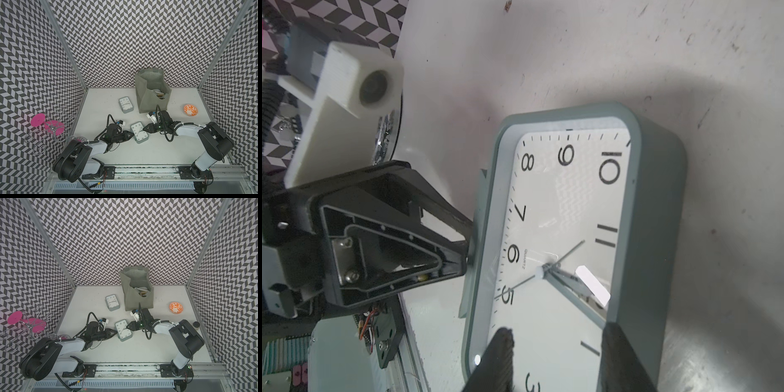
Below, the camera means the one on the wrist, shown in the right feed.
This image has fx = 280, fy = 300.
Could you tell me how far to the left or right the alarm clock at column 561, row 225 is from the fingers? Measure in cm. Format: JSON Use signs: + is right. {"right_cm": 0.8}
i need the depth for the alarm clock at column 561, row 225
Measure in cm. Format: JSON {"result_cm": 14.2}
